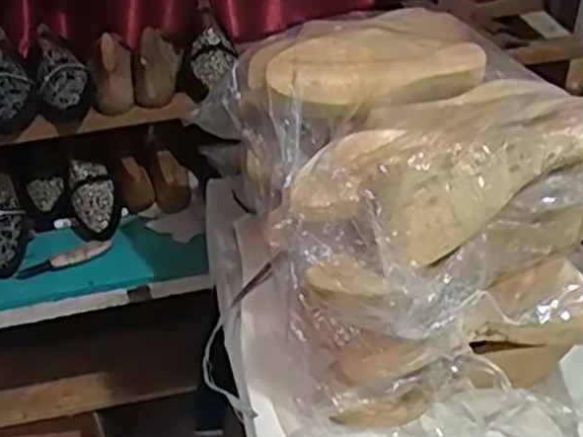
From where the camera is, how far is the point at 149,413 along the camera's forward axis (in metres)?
1.467

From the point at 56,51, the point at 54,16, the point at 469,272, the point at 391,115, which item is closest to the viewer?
the point at 469,272

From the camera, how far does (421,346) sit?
2.133 ft

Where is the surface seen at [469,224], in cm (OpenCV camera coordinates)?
(13.6, 0.5, 60.1)

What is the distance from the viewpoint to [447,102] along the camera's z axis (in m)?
0.728

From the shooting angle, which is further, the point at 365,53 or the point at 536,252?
the point at 365,53

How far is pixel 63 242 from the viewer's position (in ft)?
3.996

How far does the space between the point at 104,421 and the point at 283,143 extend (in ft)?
3.207

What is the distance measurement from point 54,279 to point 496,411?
673 mm

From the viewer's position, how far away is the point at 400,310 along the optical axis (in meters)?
0.548

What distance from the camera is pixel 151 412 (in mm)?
1467

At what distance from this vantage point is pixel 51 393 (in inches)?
57.82

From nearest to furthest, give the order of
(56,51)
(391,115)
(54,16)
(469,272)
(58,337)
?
(469,272), (391,115), (56,51), (54,16), (58,337)

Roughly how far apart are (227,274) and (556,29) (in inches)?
31.70

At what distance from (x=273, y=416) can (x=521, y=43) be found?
774 millimetres

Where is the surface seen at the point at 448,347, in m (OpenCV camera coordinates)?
(0.131, 0.109, 0.654)

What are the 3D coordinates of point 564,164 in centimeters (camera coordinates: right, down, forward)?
(20.2, -4.0, 58.4)

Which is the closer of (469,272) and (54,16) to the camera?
(469,272)

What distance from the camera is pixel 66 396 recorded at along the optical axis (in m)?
1.453

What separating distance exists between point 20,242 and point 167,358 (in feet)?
1.604

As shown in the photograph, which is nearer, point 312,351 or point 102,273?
point 312,351

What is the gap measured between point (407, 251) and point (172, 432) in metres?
0.994

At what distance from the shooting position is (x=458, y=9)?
4.150ft
